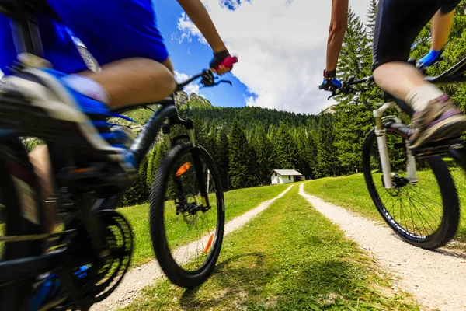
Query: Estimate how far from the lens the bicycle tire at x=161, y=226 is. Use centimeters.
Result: The bicycle tire at x=161, y=226 is at a depth of 108.6 centimeters.
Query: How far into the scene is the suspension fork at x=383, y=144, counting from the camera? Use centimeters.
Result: Seen from the camera, the suspension fork at x=383, y=144 lies at a depth of 166.5 centimeters.
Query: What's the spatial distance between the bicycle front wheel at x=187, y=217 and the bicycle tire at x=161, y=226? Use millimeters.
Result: Going straight from the bicycle front wheel at x=187, y=217 to the bicycle tire at x=161, y=226 covers 390 millimeters.
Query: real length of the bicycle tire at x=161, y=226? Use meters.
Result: A ruler laid along the bicycle tire at x=161, y=226 would read about 0.581 meters.
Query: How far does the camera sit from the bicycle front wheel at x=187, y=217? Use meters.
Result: The bicycle front wheel at x=187, y=217 has a depth from the camera of 1.471 meters.
